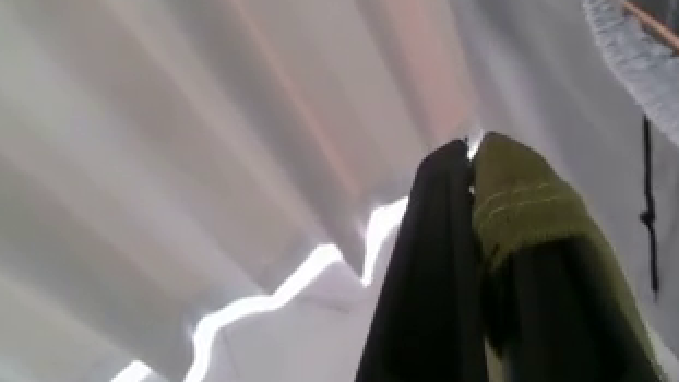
### More than 0.52 m between the camera and the point at (x=210, y=221)?
Yes.

### More than 1.9 m between the camera and the point at (x=197, y=112)?
No.

### More than 2 m between the camera and the point at (x=182, y=208)?
No.

### More than 0.6 m between the camera and the point at (x=404, y=44)?
Yes.

### More than 0.9 m between the camera and the point at (x=422, y=55)?
Yes.

